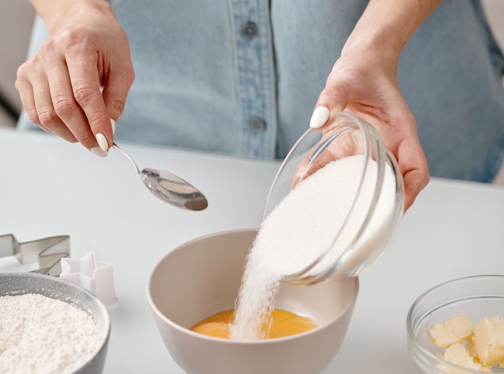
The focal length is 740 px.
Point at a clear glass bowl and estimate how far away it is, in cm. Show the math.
Pixel: (344, 235)
Endpoints: (341, 112), (347, 277)
Apparent span = √((347 − 341)² + (277 − 112)²) = 165 px
True span ≈ 10.4 cm
Distance from the camera = focal length × true span ÷ apparent span = 740 × 10.4 ÷ 165 = 46.6 cm
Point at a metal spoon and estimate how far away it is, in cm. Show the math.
Pixel: (169, 187)
Endpoints: (112, 146), (204, 208)
Apparent span = √((204 − 112)² + (208 − 146)²) = 111 px
True span ≈ 9.7 cm
Distance from the camera = focal length × true span ÷ apparent span = 740 × 9.7 ÷ 111 = 64.7 cm
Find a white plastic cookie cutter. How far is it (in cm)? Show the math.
Pixel: (91, 276)
Endpoints: (61, 258), (117, 299)
Apparent span = √((117 − 61)² + (299 − 258)²) = 69 px
True span ≈ 5.1 cm
Distance from the camera = focal length × true span ÷ apparent span = 740 × 5.1 ÷ 69 = 54.7 cm
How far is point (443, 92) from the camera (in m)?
0.834
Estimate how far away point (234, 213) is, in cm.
69.9
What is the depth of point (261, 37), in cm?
78.9
